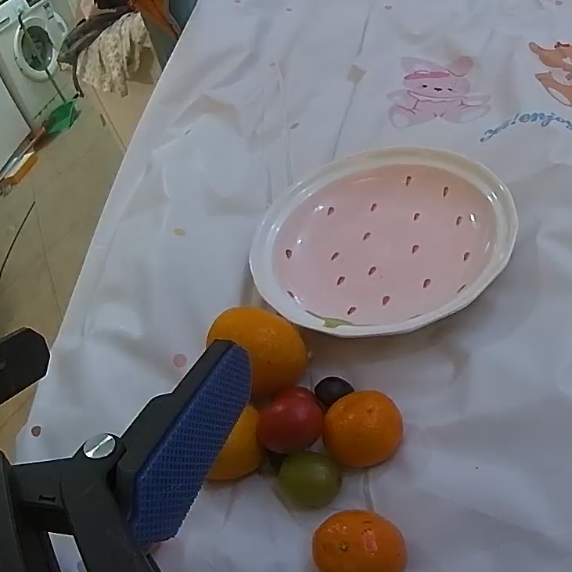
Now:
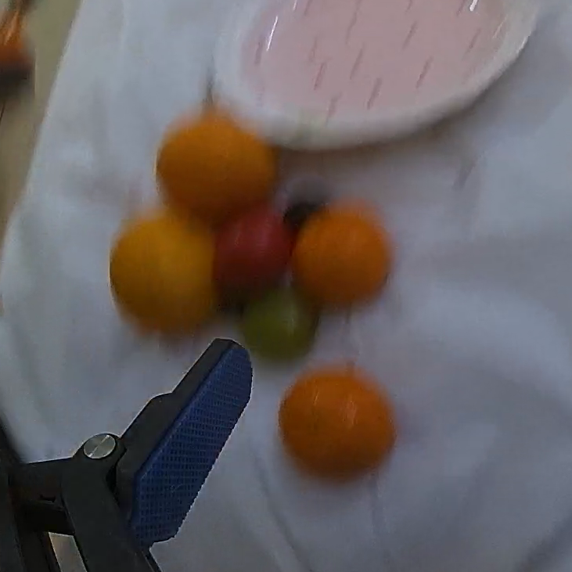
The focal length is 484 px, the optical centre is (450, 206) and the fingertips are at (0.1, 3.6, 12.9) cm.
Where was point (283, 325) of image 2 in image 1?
[314, 476]
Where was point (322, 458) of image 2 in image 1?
out of view
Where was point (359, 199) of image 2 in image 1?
[375, 386]
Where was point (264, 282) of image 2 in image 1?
[300, 444]
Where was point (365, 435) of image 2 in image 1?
[381, 558]
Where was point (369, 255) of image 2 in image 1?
[386, 421]
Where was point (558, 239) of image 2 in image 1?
[535, 414]
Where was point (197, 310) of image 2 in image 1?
[240, 467]
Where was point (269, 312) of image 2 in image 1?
[302, 467]
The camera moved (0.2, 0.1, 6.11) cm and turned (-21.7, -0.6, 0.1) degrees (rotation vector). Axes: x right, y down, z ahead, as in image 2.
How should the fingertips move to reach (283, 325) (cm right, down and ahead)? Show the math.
Same point in image 1: (314, 476)
Lens distortion: too large to triangulate
Estimated depth ~ 18.5 cm
Right of the camera ~ -6.8 cm
Down from the camera ~ 4.8 cm
Offset = (right, down, depth) - fingertips = (-6.8, 4.8, 18.5) - (0.1, 3.6, 12.9) = (-6.9, 1.2, 5.6) cm
Would the fingertips close on that exact spot? no
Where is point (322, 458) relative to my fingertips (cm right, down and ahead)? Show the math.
Same point in image 1: out of view, so can't triangulate
Estimated depth ~ 14.7 cm
Right of the camera ~ -4.4 cm
Down from the camera ~ 8.7 cm
Offset = (right, down, depth) - fingertips = (-4.4, 8.7, 14.7) - (0.1, 3.6, 12.9) = (-4.5, 5.1, 1.8) cm
Would the fingertips close on that exact spot? no
